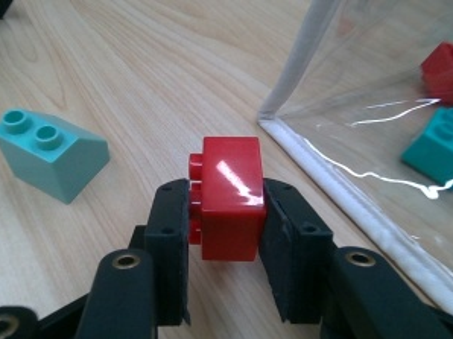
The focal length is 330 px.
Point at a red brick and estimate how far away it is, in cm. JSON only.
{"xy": [233, 196], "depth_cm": 8.7}
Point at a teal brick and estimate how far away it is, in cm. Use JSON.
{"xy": [49, 152], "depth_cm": 12.5}
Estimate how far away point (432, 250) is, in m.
0.149
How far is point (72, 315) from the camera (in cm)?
6.4
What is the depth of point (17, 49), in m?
0.209
